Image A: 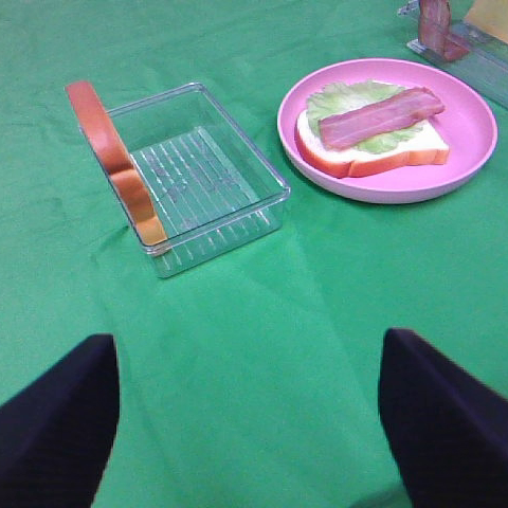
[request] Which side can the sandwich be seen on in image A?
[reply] Right
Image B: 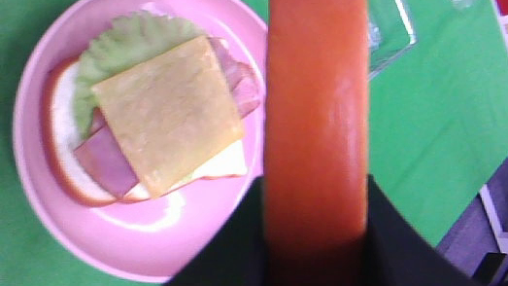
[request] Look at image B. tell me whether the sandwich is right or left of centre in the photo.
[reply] Left
